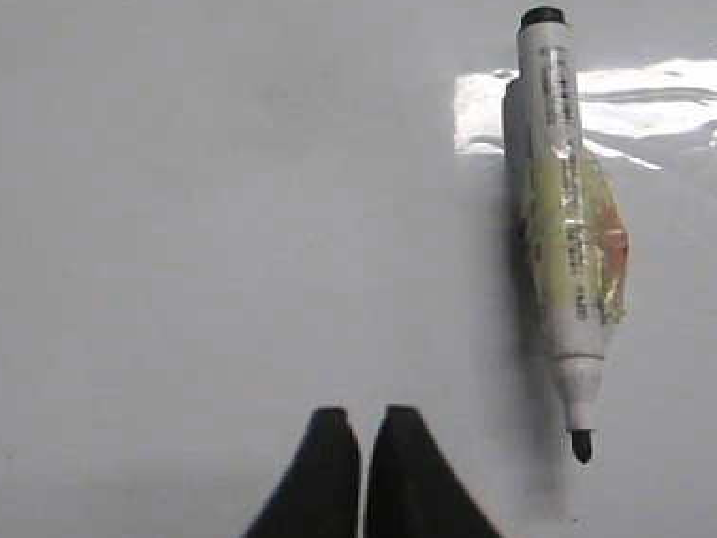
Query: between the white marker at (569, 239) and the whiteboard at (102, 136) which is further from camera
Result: Given the white marker at (569, 239) and the whiteboard at (102, 136), the farther one from the lens is the whiteboard.
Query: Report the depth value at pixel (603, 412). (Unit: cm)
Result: The camera sees pixel (603, 412) at a depth of 25.9 centimetres.
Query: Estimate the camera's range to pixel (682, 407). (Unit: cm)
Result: The range from the camera to pixel (682, 407) is 25.9 centimetres.
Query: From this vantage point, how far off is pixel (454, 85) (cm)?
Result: From the viewpoint of this photo, pixel (454, 85) is 29.1 centimetres away.
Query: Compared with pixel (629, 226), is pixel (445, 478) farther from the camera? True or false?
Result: False
